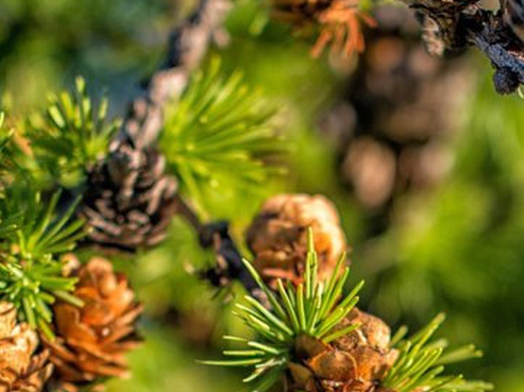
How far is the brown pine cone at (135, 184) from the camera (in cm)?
56.3
